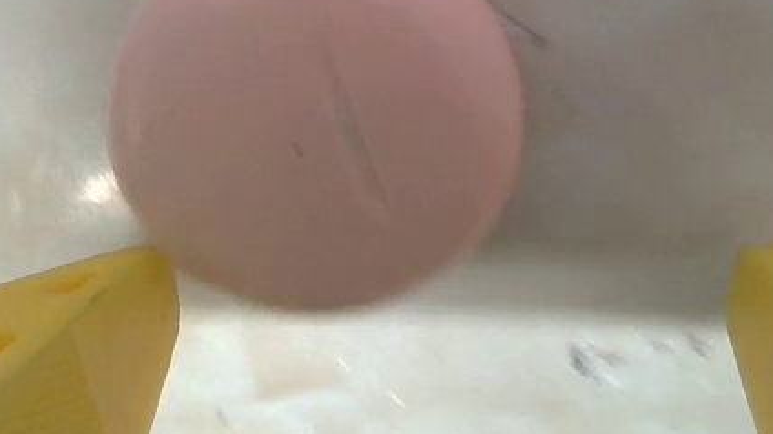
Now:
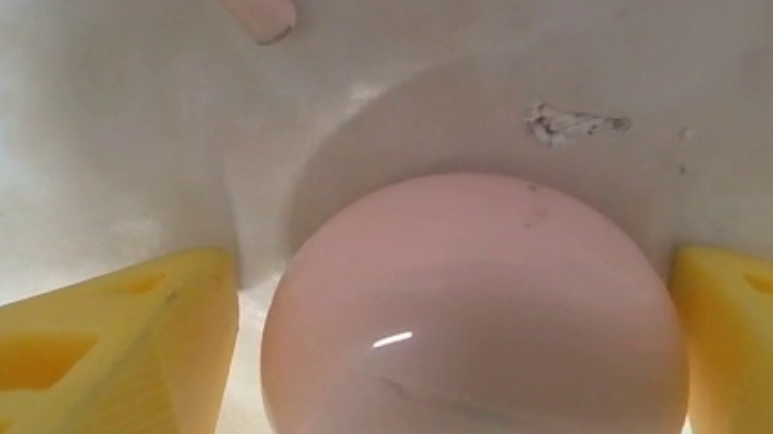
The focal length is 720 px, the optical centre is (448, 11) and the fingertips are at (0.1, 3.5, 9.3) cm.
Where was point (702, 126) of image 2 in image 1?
[601, 69]
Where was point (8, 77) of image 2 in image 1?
out of view
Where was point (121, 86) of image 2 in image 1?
out of view
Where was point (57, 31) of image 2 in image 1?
out of view
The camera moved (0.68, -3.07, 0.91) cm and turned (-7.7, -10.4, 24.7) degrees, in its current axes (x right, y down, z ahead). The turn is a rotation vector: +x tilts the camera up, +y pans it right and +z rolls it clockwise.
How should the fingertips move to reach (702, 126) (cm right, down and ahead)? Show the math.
Same point in image 1: (601, 69)
Lens distortion: small
Without the rotation = (601, 69) rotated by (7.7, 10.4, -24.7) degrees = (732, -127)
Parallax in y = -127 - 126 = -253 px
Pixels from centre = -127 - 11 = -138 px
Depth = (focal length · move down - pixels from centre · move ahead) / parallax = (720 · (-3.07) - (-138) · 0.91) / (-253) = (-2210.4 - (-125.58)) / (-253) = -2084.82 / (-253) = 8.2 cm
Right of the camera = (x - centre x) · depth / focal length = (702 - 448) · 8.2 / 720 = 2.9 cm
Down from the camera = (y - centre y) · depth / focal length = (126 - 11) · 8.2 / 720 = 1.3 cm
Offset = (right, down, depth) - fingertips = (2.9, 1.3, 8.2) - (0.1, 3.5, 9.3) = (2.8, -2.2, -1.1) cm
Would the fingertips close on that exact spot? no
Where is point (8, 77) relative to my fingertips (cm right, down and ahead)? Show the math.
Same point in image 1: out of view, so can't triangulate
Depth ≈ 8.7 cm
Right of the camera = (x - centre x) · depth / focal length = (8 - 448) · 8.7 / 720 = -5.3 cm
Down from the camera = (y - centre y) · depth / focal length = (77 - 11) · 8.7 / 720 = 0.8 cm
Offset = (right, down, depth) - fingertips = (-5.3, 0.8, 8.7) - (0.1, 3.5, 9.3) = (-5.4, -2.7, -0.6) cm
Would the fingertips close on that exact spot? no
